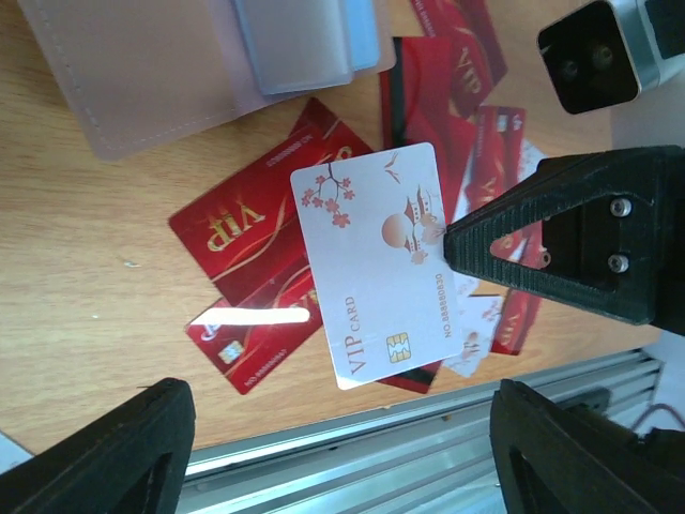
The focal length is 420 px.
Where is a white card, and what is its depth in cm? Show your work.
Location: (369, 209)
Opposite edges: (360, 157), (406, 369)
Span in pixels = sqrt((406 - 360)^2 + (369 - 157)^2) = 217 px
True span ≈ 8.3 cm
Distance = focal length * true span / span in pixels = 420 * 8.3 / 217 = 16.1 cm
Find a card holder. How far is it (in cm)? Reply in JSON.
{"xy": [151, 72], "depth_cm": 16.0}
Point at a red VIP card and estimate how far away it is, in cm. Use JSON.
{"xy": [460, 20], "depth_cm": 24.6}
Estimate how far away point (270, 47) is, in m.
0.164
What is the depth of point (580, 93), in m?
0.183
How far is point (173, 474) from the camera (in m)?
0.091
